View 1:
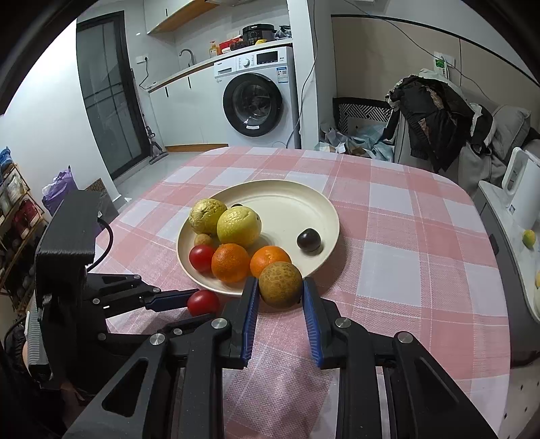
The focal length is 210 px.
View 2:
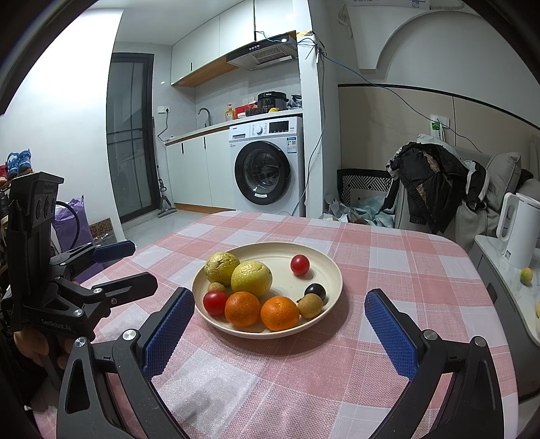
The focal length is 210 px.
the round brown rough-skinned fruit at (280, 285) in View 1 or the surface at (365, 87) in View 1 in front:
the round brown rough-skinned fruit at (280, 285) in View 1
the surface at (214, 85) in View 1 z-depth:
1301 mm
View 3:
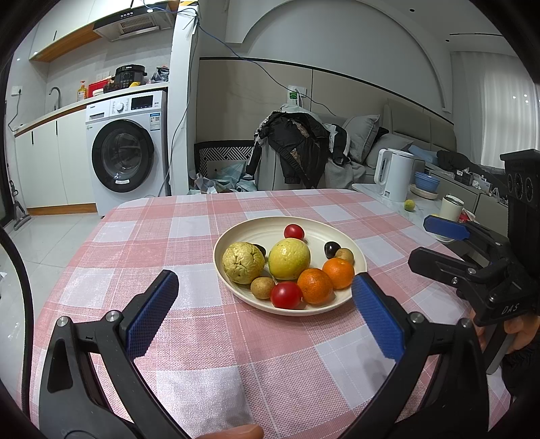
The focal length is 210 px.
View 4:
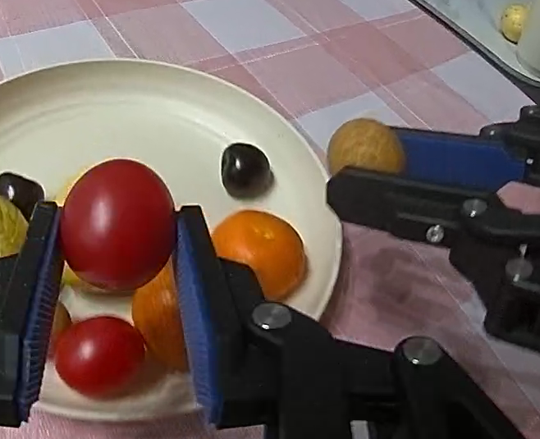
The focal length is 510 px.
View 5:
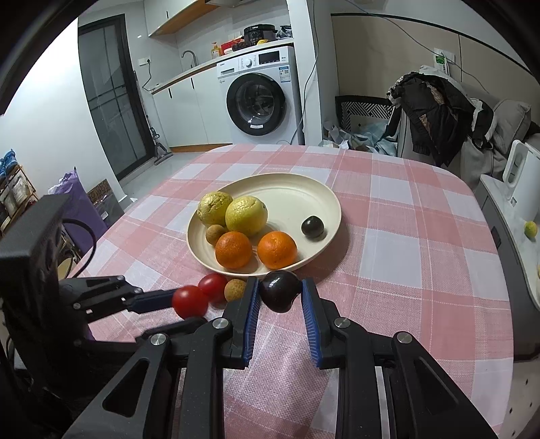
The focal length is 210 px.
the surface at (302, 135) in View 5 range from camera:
1295 mm
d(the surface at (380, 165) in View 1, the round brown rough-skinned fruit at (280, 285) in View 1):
379 mm
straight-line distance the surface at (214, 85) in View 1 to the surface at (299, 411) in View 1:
1876 mm
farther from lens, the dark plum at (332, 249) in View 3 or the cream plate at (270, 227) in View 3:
the cream plate
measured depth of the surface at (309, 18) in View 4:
392 mm
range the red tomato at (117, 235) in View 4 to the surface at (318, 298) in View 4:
113 mm
